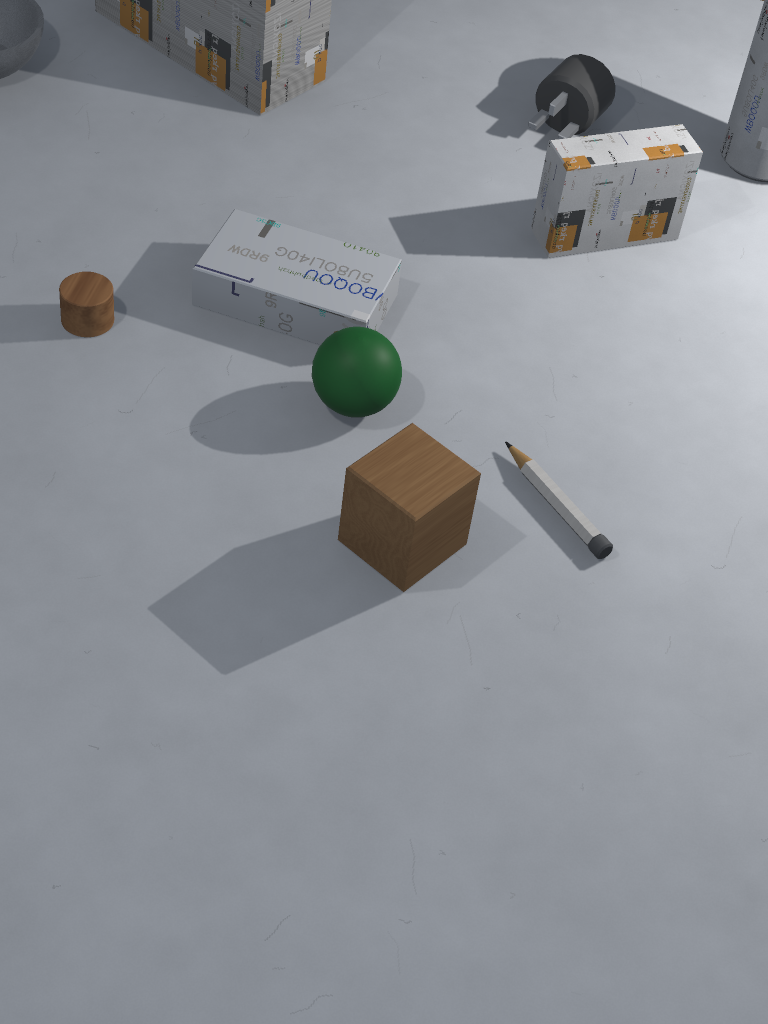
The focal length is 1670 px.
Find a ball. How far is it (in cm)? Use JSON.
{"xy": [356, 372], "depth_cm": 86.9}
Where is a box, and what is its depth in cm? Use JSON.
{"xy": [615, 190], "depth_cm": 98.8}
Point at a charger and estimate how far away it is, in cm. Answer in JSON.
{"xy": [574, 96], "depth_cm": 107.6}
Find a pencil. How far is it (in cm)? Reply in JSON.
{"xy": [562, 504], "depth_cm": 86.3}
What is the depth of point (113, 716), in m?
0.76
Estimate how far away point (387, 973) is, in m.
0.69
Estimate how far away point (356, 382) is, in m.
0.87
